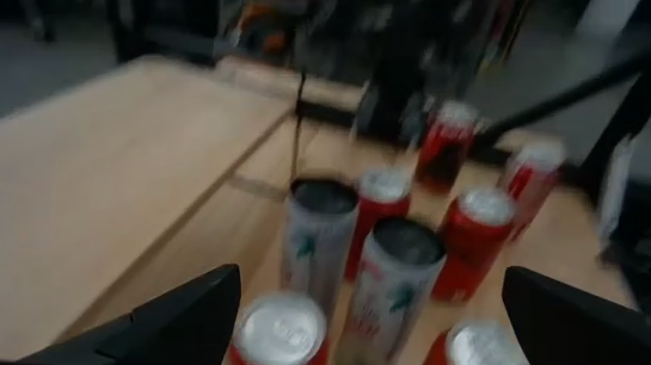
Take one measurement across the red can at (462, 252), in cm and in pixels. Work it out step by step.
Real size ≈ 13.4 cm
Opposite edges: (439, 300), (495, 189)
Apparent size = √((495 - 439)² + (300 - 189)²) = 124 px
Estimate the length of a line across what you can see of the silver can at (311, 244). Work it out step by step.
Real size ≈ 5.1 cm
Opposite edges: (284, 238), (347, 253)
Apparent size = √((347 - 284)² + (253 - 238)²) = 65 px
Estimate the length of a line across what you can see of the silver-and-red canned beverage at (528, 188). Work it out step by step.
Real size ≈ 6.0 cm
Opposite edges: (503, 173), (545, 199)
Apparent size = √((545 - 503)² + (199 - 173)²) = 49 px
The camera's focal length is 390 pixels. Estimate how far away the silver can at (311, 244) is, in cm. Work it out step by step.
Distance = focal length · real size / apparent size = 390 · 5.1 / 65 = 30.6 cm
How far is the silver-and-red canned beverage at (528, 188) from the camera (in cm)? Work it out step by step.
Distance = focal length · real size / apparent size = 390 · 6.0 / 49 = 47.8 cm
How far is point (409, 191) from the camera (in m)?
0.379
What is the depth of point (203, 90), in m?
0.423
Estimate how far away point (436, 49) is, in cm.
39.5
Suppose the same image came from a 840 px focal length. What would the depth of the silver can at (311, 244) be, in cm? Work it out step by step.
Distance = focal length · real size / apparent size = 840 · 5.1 / 65 = 65.9 cm
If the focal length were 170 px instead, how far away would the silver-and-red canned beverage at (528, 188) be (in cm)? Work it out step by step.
Distance = focal length · real size / apparent size = 170 · 6.0 / 49 = 20.8 cm
